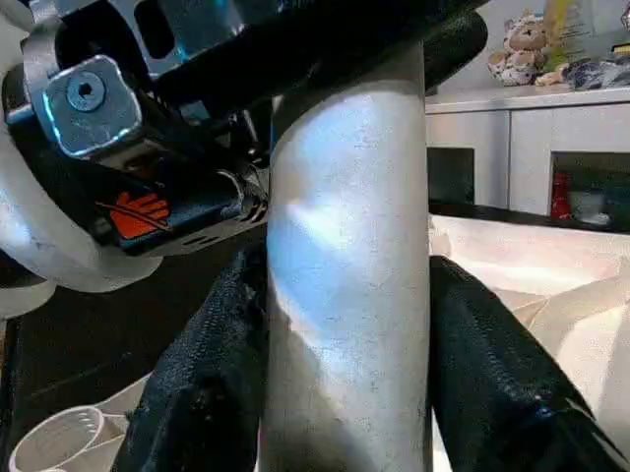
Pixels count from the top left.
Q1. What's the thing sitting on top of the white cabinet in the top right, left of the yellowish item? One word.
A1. Plushie

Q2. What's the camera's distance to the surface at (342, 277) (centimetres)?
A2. 8.4

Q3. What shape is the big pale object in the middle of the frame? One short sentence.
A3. It's a long, upright cylinder.

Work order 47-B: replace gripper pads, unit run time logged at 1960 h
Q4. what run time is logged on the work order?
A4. 1960 h

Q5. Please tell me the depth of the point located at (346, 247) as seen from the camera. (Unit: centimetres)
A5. 8.4

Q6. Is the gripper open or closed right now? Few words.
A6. Can't tell from this view

